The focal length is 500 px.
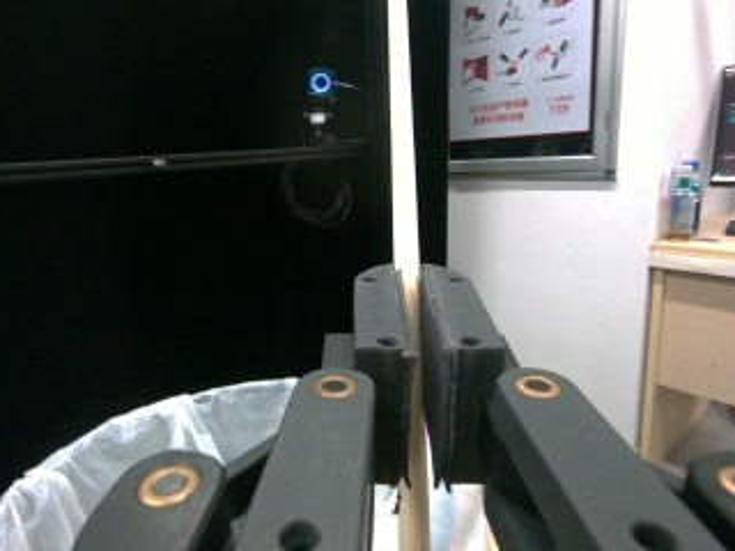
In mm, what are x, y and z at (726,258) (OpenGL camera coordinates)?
(875, 42, -1208)

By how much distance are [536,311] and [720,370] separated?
51.8cm

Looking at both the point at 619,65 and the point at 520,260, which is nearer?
the point at 619,65

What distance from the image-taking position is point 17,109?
1020mm

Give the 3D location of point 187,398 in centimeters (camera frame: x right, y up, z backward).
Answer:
(-12.8, -8.7, -35.3)

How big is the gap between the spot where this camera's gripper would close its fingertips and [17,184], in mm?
1207

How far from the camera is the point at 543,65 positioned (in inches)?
55.66

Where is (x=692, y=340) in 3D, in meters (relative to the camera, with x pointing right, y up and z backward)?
(0.860, -0.173, -1.315)

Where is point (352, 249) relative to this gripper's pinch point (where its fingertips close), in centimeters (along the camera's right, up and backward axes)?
(-5.9, 9.4, -155.3)

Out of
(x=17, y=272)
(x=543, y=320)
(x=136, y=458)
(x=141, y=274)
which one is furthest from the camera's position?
(x=543, y=320)

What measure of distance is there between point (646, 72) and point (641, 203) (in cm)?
32.9

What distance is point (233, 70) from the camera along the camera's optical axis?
1.305 metres

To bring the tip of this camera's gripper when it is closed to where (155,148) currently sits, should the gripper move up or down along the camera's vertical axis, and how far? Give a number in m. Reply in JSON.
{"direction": "up", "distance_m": 0.315}

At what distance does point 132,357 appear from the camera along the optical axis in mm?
1256

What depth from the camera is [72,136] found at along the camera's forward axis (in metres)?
1.089

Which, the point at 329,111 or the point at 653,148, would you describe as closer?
the point at 653,148

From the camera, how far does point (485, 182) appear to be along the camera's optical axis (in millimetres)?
1659

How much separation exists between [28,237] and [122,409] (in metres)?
0.478

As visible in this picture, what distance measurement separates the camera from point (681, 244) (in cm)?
130.2

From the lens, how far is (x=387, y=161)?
151.8 centimetres

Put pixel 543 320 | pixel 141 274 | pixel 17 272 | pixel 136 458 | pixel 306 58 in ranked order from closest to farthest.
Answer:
1. pixel 136 458
2. pixel 17 272
3. pixel 141 274
4. pixel 306 58
5. pixel 543 320

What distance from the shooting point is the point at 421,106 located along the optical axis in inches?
58.55

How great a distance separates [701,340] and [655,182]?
43.2 centimetres

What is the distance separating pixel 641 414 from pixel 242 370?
1185 mm

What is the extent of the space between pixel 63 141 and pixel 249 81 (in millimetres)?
487

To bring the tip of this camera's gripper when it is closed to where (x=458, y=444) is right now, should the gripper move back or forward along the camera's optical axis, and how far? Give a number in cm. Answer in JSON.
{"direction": "back", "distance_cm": 3.4}

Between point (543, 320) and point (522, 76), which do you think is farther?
point (543, 320)
